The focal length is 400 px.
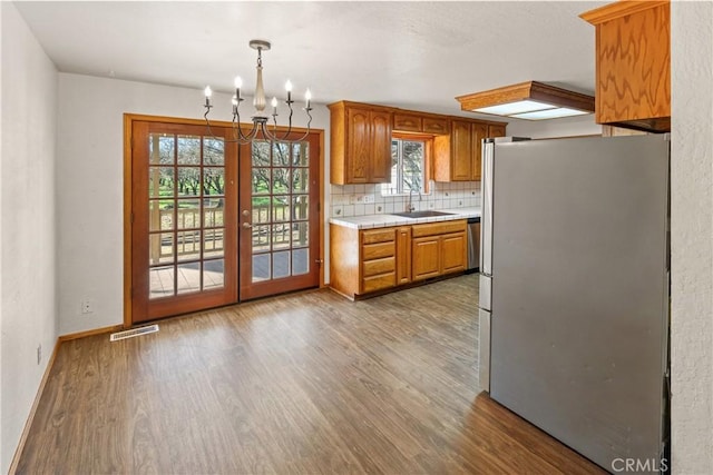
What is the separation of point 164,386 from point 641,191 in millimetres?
2874

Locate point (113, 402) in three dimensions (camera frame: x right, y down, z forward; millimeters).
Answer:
(-1470, 996, 2432)

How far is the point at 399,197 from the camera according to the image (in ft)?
18.3

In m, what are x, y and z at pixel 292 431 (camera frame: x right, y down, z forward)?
(-0.34, 1.04, 2.16)

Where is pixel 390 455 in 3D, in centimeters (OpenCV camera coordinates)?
(17, 107, 197)

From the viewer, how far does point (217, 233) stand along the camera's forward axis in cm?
407

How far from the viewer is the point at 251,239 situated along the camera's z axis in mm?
4293

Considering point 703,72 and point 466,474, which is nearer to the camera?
point 703,72

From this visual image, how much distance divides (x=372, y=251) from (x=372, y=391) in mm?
2063

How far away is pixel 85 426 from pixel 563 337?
8.48 ft

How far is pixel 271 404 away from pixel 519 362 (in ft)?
4.84

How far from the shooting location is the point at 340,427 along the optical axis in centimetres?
219

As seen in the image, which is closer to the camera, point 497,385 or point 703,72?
point 703,72

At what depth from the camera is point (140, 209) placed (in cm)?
365

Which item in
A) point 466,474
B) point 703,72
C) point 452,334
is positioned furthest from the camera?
point 452,334

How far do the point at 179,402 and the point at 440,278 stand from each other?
360 cm

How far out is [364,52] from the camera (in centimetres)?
274

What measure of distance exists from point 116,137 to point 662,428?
4156 mm

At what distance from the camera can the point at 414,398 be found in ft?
8.16

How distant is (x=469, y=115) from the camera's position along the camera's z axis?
5.57 metres

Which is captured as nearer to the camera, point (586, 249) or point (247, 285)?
point (586, 249)

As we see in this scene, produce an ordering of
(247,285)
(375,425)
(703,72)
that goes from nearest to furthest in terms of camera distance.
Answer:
(703,72)
(375,425)
(247,285)

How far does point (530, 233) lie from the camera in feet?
7.18
